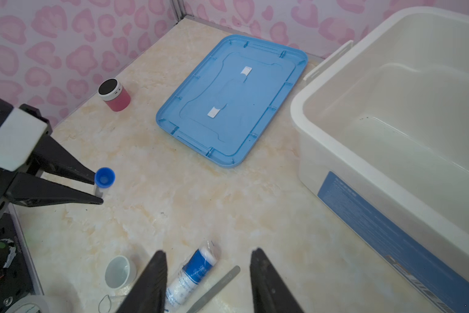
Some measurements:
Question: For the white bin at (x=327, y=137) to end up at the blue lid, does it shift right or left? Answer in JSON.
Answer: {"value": "left"}

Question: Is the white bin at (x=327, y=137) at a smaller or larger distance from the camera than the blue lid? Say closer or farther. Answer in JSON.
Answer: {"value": "closer"}

